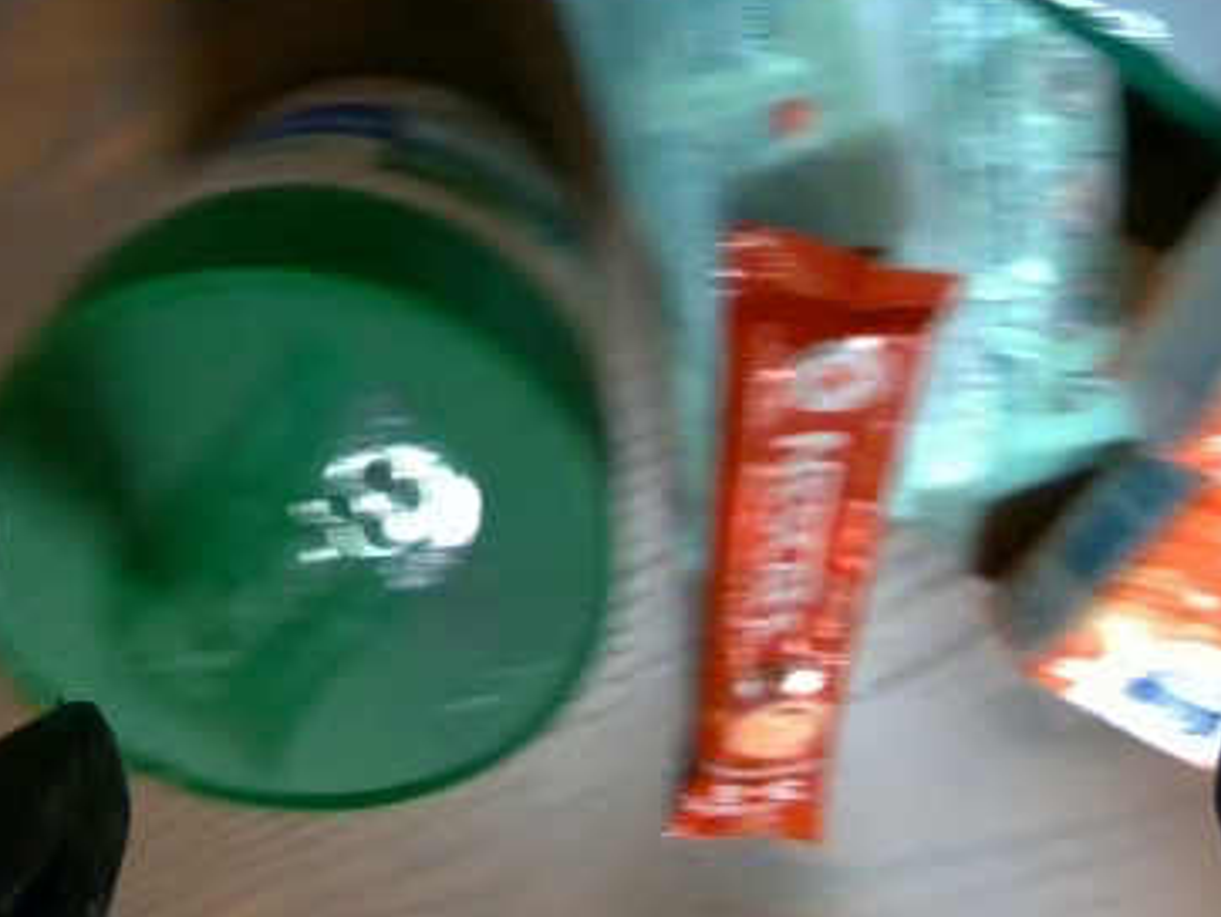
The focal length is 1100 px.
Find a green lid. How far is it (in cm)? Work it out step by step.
Position in the image: (274, 507)
Edges: (53, 326), (572, 684)
Size in pixels = sqrt((572 - 53)^2 + (684 - 326)^2) = 630 px
Physical size ≈ 6.2 cm
Distance = focal length * physical size / size in pixels = 1100 * 6.2 / 630 = 10.8 cm
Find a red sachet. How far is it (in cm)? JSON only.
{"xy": [831, 311], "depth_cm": 15.6}
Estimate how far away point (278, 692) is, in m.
0.116
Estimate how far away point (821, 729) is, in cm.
21.5
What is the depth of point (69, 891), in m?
0.087
